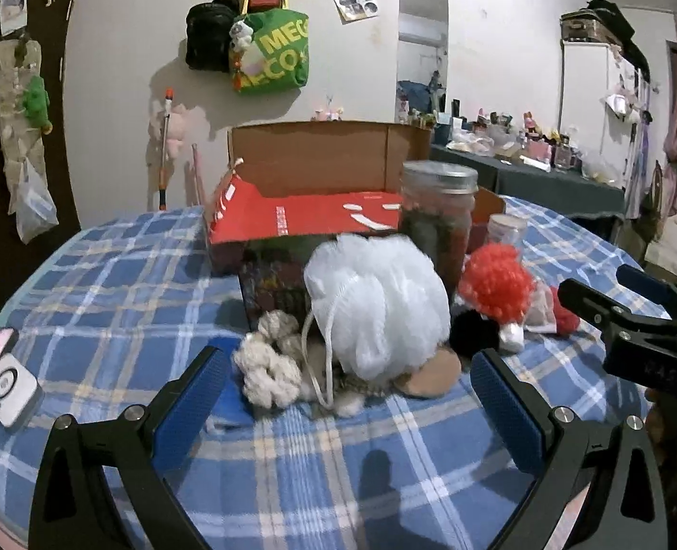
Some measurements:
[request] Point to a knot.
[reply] (269, 372)
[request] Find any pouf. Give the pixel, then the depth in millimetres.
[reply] (374, 310), 151 millimeters
